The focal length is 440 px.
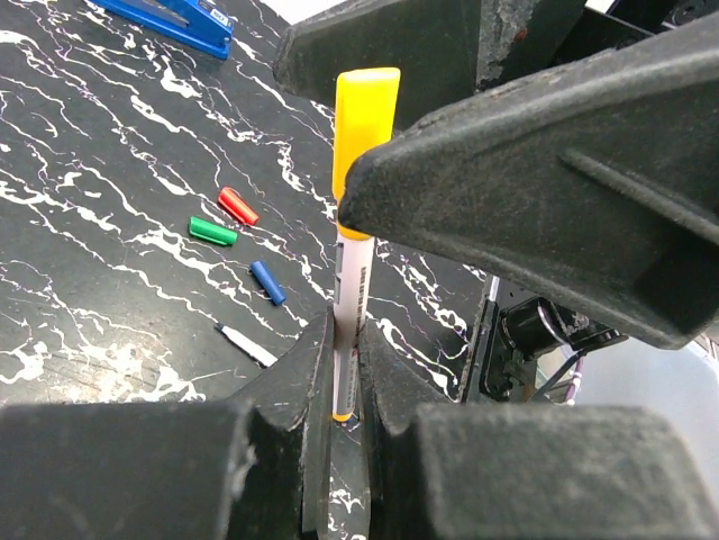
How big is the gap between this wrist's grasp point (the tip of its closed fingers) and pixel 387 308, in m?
0.304

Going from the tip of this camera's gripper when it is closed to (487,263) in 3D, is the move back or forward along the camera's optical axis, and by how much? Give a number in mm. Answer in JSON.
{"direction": "back", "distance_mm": 70}

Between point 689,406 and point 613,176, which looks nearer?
point 613,176

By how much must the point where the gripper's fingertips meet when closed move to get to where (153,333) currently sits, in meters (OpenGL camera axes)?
(-0.144, -0.026, -0.174)

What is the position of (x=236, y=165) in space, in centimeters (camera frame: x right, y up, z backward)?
(-11.4, 10.6, -43.8)

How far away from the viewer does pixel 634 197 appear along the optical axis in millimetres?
76

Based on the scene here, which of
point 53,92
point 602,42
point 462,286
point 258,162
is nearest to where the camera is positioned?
point 602,42

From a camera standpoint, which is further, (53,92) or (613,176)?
(53,92)

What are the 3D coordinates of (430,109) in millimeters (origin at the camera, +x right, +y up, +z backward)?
(23, 47, -127)

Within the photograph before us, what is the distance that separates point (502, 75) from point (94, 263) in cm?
31.0

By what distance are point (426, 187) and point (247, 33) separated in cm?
57.7

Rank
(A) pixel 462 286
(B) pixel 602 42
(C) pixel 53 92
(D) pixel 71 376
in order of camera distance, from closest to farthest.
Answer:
1. (B) pixel 602 42
2. (D) pixel 71 376
3. (C) pixel 53 92
4. (A) pixel 462 286

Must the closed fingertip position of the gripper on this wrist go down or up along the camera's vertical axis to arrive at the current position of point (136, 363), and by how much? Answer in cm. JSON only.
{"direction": "down", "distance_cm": 4.5}

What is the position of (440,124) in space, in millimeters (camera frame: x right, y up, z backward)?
(13, 22, -65)

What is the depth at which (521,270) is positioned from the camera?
3.23 inches

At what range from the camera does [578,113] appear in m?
0.063

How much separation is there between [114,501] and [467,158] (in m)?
0.057

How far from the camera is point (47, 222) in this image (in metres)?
0.322

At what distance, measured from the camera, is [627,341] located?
0.662m

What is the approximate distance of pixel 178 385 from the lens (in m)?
0.315

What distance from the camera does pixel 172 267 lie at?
1.165ft

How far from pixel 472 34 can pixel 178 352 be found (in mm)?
291

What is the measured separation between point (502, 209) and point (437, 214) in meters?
0.012

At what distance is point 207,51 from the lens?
0.490 meters

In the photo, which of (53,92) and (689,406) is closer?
(53,92)

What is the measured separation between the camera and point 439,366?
0.450 meters

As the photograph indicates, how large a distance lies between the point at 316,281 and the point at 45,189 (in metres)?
0.230
